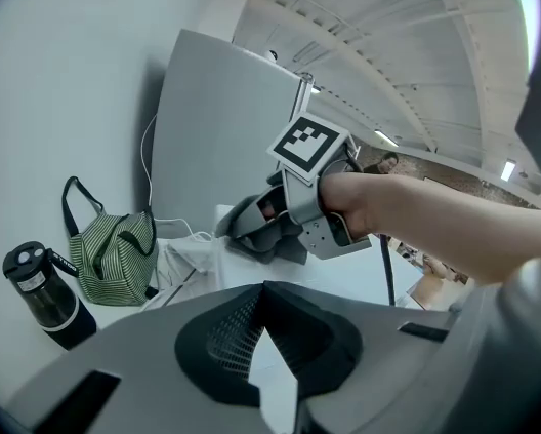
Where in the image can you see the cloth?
[268, 239]

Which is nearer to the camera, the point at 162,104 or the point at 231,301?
the point at 231,301

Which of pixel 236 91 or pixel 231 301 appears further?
pixel 236 91

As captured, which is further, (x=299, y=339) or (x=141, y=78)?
(x=141, y=78)

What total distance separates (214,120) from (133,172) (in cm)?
37.8

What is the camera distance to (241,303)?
7.9 centimetres

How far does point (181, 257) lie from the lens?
0.437m

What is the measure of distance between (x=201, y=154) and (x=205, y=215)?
0.817 ft

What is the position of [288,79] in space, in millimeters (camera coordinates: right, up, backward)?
(72, 518, -454)

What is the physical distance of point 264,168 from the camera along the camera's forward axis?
624 millimetres

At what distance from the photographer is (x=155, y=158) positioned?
0.436 meters

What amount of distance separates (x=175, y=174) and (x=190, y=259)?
0.301 m

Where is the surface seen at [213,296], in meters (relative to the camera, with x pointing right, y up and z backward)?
(-0.033, -0.047, -0.084)

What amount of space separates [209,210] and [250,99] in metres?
0.460

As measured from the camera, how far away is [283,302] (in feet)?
0.273

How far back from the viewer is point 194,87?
0.366 m

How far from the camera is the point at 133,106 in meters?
0.327

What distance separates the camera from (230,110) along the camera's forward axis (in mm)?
452
